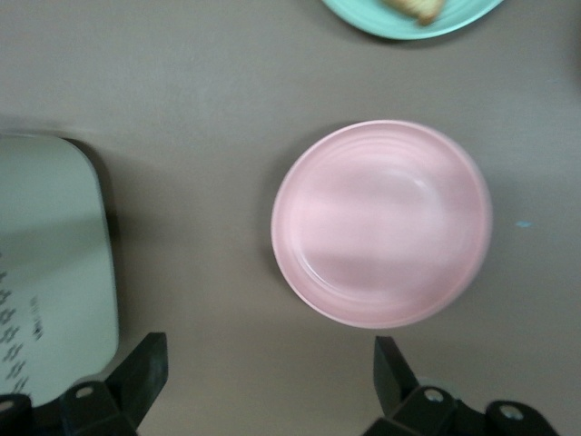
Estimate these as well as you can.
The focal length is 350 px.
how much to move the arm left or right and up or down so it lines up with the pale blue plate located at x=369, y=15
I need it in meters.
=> right 0.075 m; up 0.224 m
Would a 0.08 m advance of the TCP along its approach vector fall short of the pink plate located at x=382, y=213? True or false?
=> true
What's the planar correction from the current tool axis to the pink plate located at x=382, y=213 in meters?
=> right 0.098 m; up 0.054 m
